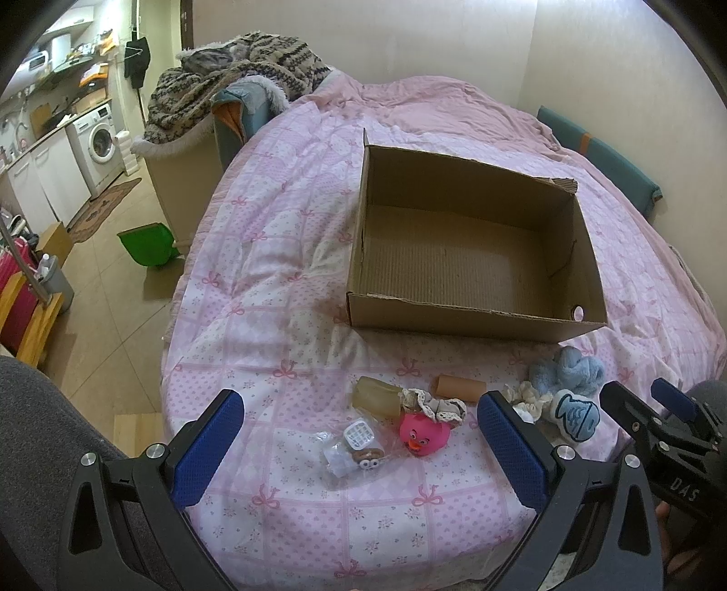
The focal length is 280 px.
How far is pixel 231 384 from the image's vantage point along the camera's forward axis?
24.8 cm

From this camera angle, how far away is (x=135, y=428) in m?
0.484

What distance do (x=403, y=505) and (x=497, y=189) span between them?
1.184ft

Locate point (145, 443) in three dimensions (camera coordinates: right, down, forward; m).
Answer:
(-0.516, 0.322, 0.466)

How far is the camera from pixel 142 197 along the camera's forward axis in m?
1.442

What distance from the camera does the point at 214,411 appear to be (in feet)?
0.282

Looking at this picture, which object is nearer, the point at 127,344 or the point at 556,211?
the point at 556,211

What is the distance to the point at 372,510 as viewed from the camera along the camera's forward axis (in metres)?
0.179

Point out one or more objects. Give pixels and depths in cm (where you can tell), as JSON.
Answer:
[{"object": "translucent yellowish block", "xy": [377, 395], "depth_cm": 24.5}, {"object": "cardboard box", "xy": [472, 254], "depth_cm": 34.9}, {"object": "pink patchwork duvet", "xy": [272, 282], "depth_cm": 32.7}, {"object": "pink rubber duck", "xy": [425, 434], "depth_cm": 20.2}, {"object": "lace-trimmed beige cloth", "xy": [436, 404]}, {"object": "clear plastic bag", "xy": [350, 450]}]

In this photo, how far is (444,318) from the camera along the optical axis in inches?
9.64

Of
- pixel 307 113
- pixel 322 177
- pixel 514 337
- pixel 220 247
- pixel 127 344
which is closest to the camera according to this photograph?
pixel 514 337

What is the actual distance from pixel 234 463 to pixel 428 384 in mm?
199

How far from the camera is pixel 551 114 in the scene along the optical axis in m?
1.014

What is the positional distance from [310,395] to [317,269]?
6.63 inches

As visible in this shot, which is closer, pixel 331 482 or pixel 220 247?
pixel 331 482

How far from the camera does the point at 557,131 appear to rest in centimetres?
100.5

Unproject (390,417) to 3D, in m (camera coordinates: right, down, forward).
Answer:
(0.026, 0.096, 0.235)

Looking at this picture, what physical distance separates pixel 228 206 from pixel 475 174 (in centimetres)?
34.6
